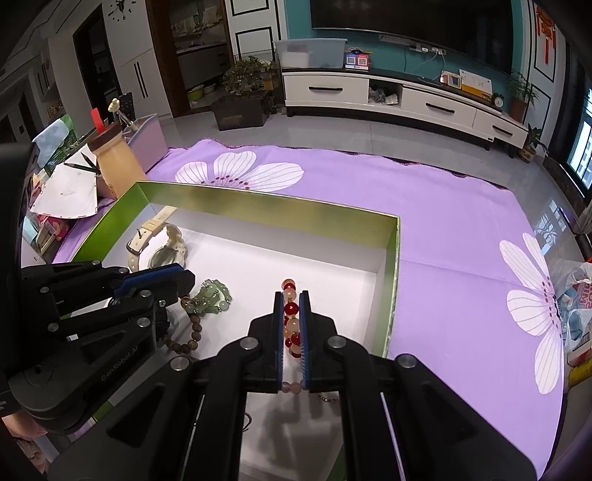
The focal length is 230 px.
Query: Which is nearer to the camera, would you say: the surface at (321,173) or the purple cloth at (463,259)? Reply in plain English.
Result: Pretty sure it's the purple cloth at (463,259).
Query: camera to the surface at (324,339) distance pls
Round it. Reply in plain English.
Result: Roughly 8cm from the viewpoint.
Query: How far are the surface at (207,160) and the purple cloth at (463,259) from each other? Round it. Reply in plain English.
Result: Just about 41cm.
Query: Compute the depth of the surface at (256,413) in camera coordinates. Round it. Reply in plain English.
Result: Roughly 13cm.
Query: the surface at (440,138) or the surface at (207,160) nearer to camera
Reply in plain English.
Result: That would be the surface at (207,160).
